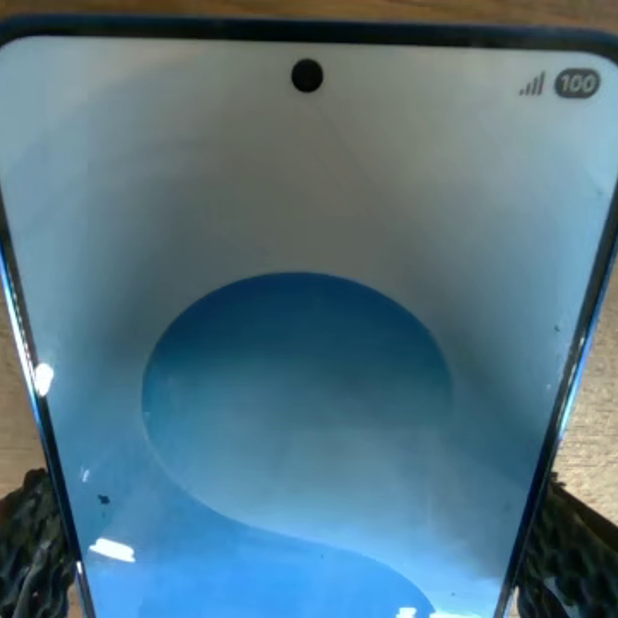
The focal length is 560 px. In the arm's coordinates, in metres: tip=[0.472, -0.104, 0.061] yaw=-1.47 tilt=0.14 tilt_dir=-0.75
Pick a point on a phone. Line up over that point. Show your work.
Phone: pixel (309, 199)
Spot straight below the gripper: (303, 507)
Error right in the picture ≈ -0.001 m
Error up in the picture ≈ 0.054 m
Picture right, in the arm's axes = (cos(yaw), sin(yaw)) = (cos(-1.47), sin(-1.47)) = (0.101, -0.995)
Picture up, in the arm's axes = (-sin(yaw), cos(yaw)) = (0.995, 0.101)
Move = error right · picture right + error up · picture up = -0.001 · (0.101, -0.995) + 0.054 · (0.995, 0.101) = (0.054, 0.006) m
Target = tip + move = (0.472, -0.104) + (0.054, 0.006) = (0.526, -0.098) m
Distance to move = √(0.054² + 0.006²) = 0.054 m
Lined up before the move (within 0.02 m)? 0.054 ≥ 0.02, so no
